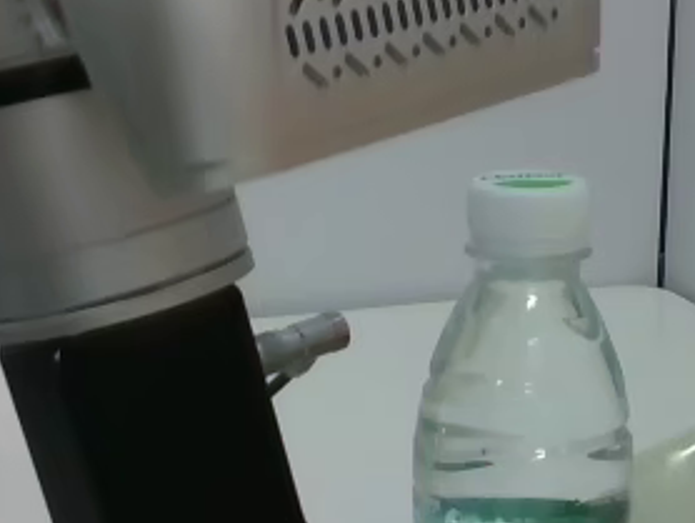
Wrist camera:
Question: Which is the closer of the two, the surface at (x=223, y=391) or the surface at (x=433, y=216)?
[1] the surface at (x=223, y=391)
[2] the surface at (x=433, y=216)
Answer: [1]

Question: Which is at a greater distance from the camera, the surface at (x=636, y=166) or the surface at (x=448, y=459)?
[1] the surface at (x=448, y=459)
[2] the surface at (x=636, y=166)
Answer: [2]

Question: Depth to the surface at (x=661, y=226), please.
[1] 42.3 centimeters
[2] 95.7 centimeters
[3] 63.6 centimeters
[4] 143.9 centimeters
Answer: [2]

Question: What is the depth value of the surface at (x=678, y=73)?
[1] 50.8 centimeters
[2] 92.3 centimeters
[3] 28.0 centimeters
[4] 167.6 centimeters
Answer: [2]

